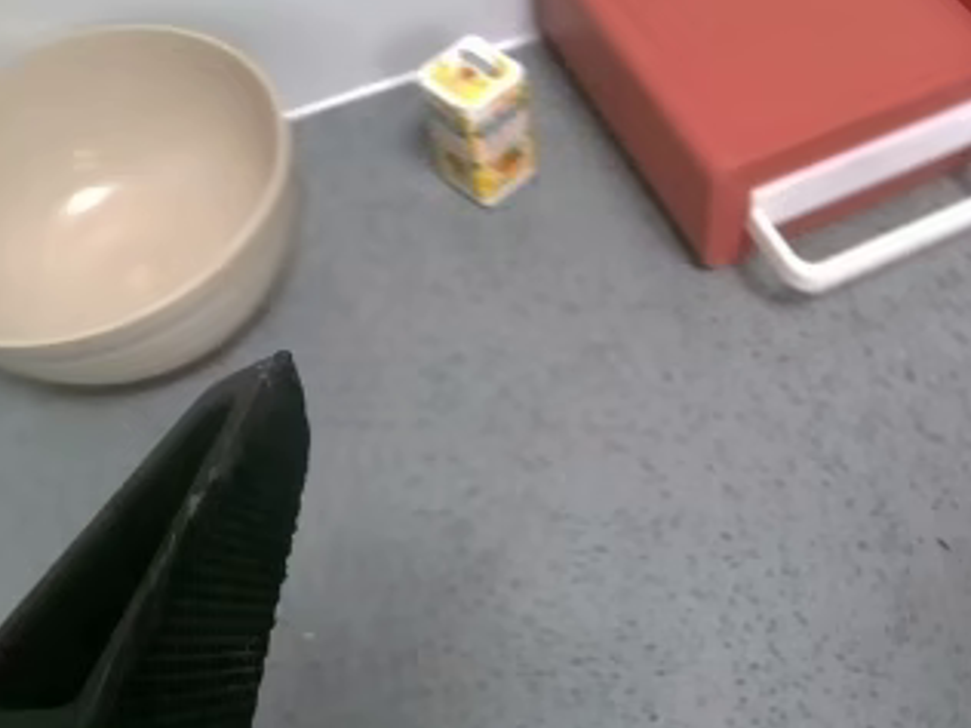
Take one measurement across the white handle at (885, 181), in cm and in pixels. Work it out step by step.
Physical size ≈ 6.2 cm
Edge pixels: (869, 141), (915, 252)
Size in the image = √((915 - 869)² + (252 - 141)²) = 120 px
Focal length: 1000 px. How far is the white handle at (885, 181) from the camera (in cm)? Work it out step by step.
Depth = focal length · physical size / size in the image = 1000 · 6.2 / 120 = 51.7 cm
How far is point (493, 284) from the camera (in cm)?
54.2
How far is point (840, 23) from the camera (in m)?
0.528
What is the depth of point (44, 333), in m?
0.505
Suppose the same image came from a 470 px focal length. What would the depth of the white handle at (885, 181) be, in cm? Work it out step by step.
Depth = focal length · physical size / size in the image = 470 · 6.2 / 120 = 24.3 cm
